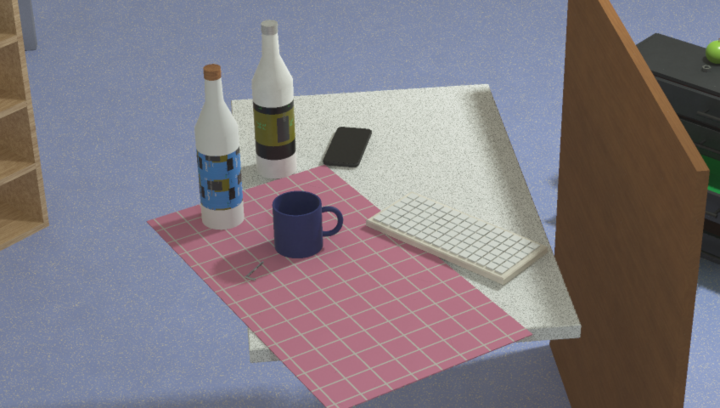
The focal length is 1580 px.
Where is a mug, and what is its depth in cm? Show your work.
Location: (300, 223)
Opposite edges: (273, 224), (342, 224)
Size in the image = 342 - 273 = 69 px
Actual size ≈ 12.2 cm
Distance from the camera = focal length * actual size / size in the image = 1580 * 12.2 / 69 = 279.4 cm
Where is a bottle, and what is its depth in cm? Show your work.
Location: (218, 157)
Opposite edges: (196, 148), (239, 145)
Size in the image = sqrt((239 - 196)^2 + (148 - 145)^2) = 43 px
Actual size ≈ 7.3 cm
Distance from the camera = focal length * actual size / size in the image = 1580 * 7.3 / 43 = 268.2 cm
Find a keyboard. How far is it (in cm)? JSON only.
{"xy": [458, 237], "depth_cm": 274.1}
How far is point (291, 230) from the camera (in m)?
2.697
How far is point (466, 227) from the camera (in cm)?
276.9
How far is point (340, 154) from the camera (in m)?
3.020
